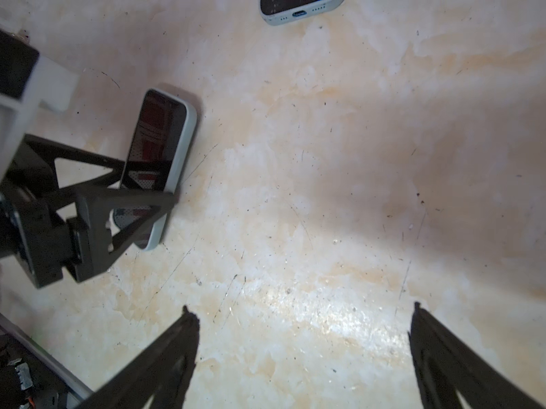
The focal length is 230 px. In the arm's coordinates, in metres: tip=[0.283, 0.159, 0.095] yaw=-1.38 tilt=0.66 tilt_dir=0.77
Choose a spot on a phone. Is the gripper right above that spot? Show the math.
Phone: pixel (166, 122)
Going straight down, the gripper lands at: (345, 279)
Offset right in the picture: about -0.170 m
Offset up in the picture: about 0.132 m
Picture right, in the arm's axes = (cos(yaw), sin(yaw)) = (cos(-1.38), sin(-1.38)) = (0.190, -0.982)
Picture up, in the arm's axes = (-sin(yaw), cos(yaw)) = (0.982, 0.190)
Move = offset right * picture right + offset up * picture up = -0.170 * (0.190, -0.982) + 0.132 * (0.982, 0.190) = (0.097, 0.192) m
New position = tip + move = (0.283, 0.159) + (0.097, 0.192) = (0.380, 0.351) m
Distance to move = sqrt(0.097^2 + 0.192^2) = 0.215 m
Lined up (within 0.02 m)? 0.215 >= 0.02, so no
